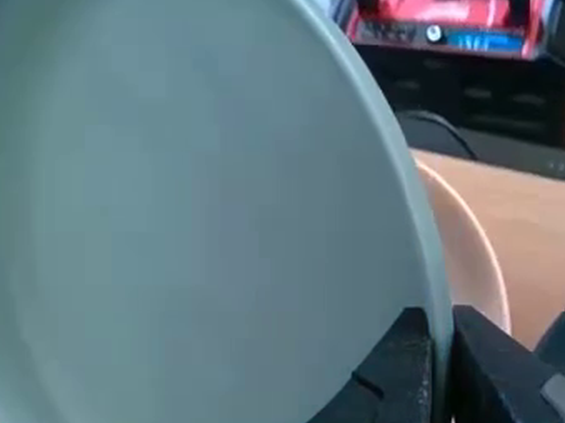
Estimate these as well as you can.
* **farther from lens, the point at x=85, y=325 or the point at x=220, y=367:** the point at x=85, y=325
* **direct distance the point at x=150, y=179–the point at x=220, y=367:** 5.5 centimetres
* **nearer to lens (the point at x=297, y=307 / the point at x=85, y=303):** the point at x=297, y=307
